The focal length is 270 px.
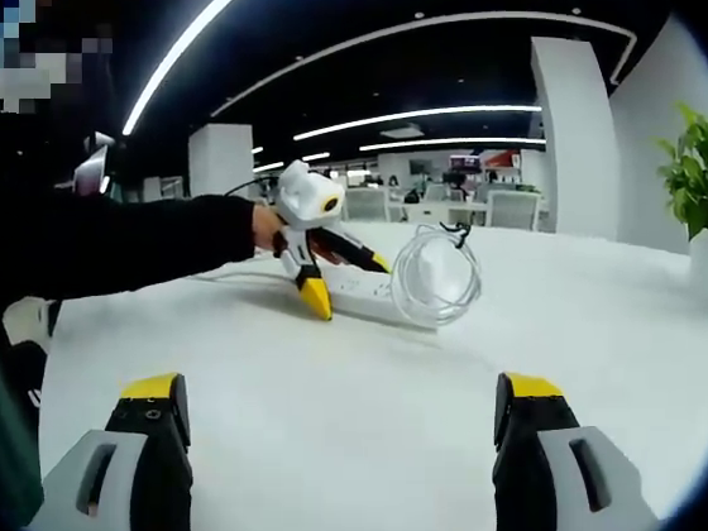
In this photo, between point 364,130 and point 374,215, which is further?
point 364,130

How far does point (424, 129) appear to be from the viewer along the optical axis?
4801 millimetres

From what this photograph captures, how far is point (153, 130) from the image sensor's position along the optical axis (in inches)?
139.71

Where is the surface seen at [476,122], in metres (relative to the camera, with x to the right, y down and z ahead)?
(2.439, -2.814, 4.336)

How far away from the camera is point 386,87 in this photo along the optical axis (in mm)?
3463

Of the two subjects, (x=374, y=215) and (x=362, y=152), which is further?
(x=362, y=152)

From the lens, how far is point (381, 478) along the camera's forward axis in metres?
0.107

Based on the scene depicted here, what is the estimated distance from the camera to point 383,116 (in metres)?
4.370

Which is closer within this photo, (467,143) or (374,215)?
(374,215)

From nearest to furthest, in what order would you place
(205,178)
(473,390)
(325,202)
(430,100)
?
(473,390), (325,202), (430,100), (205,178)

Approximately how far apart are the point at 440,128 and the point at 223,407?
5.705 m

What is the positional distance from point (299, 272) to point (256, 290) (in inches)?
5.60

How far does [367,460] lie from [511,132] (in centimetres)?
592.0

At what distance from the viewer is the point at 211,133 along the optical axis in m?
4.133

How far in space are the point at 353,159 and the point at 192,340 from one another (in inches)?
210.88

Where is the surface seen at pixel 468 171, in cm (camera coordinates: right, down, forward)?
(238.7, -194.0, 495.0)

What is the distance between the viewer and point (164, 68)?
5.829 ft

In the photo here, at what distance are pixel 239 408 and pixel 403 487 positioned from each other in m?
0.120

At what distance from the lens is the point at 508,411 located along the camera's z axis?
0.248 feet

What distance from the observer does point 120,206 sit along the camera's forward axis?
248 mm

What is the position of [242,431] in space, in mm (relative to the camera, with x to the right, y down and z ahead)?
(-69, 106, 134)

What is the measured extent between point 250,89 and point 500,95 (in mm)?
3847

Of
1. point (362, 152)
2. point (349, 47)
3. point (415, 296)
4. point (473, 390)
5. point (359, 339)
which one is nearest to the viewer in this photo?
point (473, 390)
